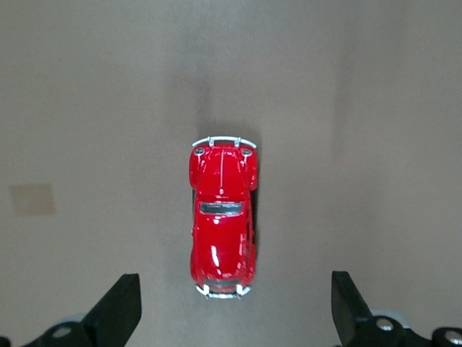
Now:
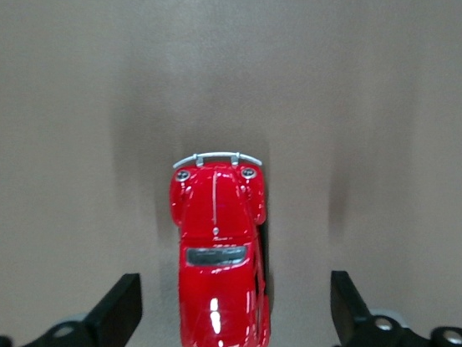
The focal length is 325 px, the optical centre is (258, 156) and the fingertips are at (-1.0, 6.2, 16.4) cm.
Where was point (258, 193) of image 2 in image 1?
[252, 168]
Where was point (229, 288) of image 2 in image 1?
[228, 231]
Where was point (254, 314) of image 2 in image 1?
[244, 253]
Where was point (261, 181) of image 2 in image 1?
[255, 159]
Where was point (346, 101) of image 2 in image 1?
[331, 100]
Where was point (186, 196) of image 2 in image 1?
[201, 166]
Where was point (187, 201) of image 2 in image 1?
[202, 170]
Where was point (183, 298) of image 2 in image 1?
[195, 237]
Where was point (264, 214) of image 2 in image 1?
[255, 183]
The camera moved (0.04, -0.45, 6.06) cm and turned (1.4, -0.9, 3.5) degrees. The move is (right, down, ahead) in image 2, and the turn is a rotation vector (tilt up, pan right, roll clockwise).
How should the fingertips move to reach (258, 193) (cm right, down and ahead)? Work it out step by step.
Match in image 1: (252, 168)
Lens distortion: small
With the camera's turn undone = (252, 168) rotated by (-1.4, 0.9, -3.5) degrees = (258, 176)
Shift in y = 176 - 193 = -17 px
Pixels from centre = 176 - 156 = 20 px
Depth = (focal length * move down - pixels from centre * move ahead) / shift = (325 * (-0.45) - 20 * 6.06) / (-17) = (-146.25 - 121.2) / (-17) = -267.45 / (-17) = 15.7 cm
Right of the camera = (x - centre x) * depth / focal length = (258 - 258) * 15.7 / 325 = 0.0 cm
Down from the camera = (y - centre y) * depth / focal length = (193 - 156) * 15.7 / 325 = 1.8 cm
From the fingertips = (right, down, depth) - fingertips = (0.0, 1.8, 15.7) - (-1.0, 6.2, 16.4) = (1.0, -4.4, -0.7) cm
Would closing now pinch that exact spot? no
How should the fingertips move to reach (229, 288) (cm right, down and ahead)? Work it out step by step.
Match in image 1: (228, 231)
Lens distortion: small
With the camera's turn undone = (228, 231) rotated by (-1.4, 0.9, -3.5) degrees = (238, 241)
Shift in y = 241 - 288 = -47 px
Pixels from centre = 241 - 156 = 85 px
Depth = (focal length * move down - pixels from centre * move ahead) / shift = (325 * (-0.45) - 85 * 6.06) / (-47) = (-146.25 - 515.1) / (-47) = -661.35 / (-47) = 14.1 cm
Right of the camera = (x - centre x) * depth / focal length = (229 - 258) * 14.1 / 325 = -1.3 cm
Down from the camera = (y - centre y) * depth / focal length = (288 - 156) * 14.1 / 325 = 5.7 cm
From the fingertips = (right, down, depth) - fingertips = (-1.3, 5.7, 14.1) - (-1.0, 6.2, 16.4) = (-0.3, -0.5, -2.3) cm
Would closing now pinch that exact spot? yes
